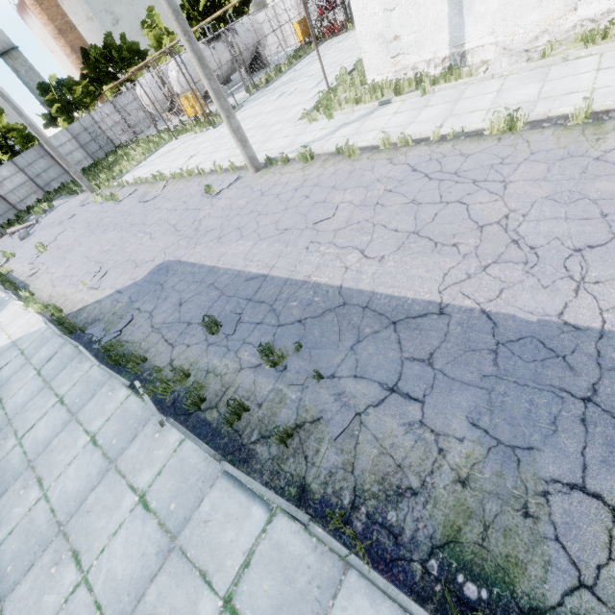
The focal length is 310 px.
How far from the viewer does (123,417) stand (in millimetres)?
5695

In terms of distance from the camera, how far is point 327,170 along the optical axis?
9.30 meters

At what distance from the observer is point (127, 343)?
24.0 feet

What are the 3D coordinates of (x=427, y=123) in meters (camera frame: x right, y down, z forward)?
(3.38, -5.19, 8.68)

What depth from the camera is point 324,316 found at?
5.28 metres

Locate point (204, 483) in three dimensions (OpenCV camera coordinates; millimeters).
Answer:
(-1417, 2419, 4219)

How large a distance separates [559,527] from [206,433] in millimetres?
4292

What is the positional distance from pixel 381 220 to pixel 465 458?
4.82m

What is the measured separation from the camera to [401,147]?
8.43m

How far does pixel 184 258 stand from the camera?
911cm

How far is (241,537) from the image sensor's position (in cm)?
357

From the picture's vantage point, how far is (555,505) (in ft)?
9.09

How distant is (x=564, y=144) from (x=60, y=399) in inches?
461

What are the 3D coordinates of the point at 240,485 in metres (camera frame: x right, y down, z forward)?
(-0.87, 2.32, 4.00)

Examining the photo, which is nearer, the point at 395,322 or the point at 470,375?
the point at 470,375

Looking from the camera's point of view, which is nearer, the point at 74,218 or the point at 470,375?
the point at 470,375

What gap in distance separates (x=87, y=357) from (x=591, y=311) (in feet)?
31.9

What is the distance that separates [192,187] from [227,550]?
13.5 m

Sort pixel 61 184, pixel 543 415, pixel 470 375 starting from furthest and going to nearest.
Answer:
pixel 61 184 > pixel 470 375 > pixel 543 415

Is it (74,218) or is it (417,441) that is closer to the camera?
(417,441)

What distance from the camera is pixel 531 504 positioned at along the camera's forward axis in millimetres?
2838

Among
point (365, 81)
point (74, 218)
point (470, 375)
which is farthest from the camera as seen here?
point (74, 218)

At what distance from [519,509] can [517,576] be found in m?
0.51
